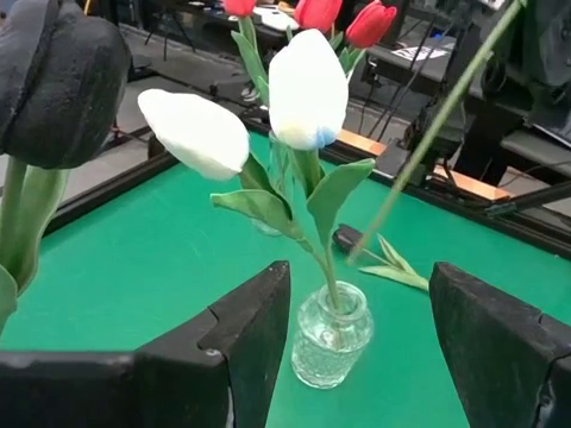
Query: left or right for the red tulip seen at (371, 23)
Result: Right
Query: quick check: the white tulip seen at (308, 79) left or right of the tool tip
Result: Left
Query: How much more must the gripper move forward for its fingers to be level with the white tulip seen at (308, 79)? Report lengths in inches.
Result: 2.4 inches
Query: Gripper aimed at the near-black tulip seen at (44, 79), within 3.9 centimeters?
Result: No
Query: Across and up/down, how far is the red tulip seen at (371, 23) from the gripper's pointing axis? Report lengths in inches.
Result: Right 1.5 inches / up 4.1 inches
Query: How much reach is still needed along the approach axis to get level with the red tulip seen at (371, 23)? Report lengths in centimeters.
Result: 29.6 centimeters
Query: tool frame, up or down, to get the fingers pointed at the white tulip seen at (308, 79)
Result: Up
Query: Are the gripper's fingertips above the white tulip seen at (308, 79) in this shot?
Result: No
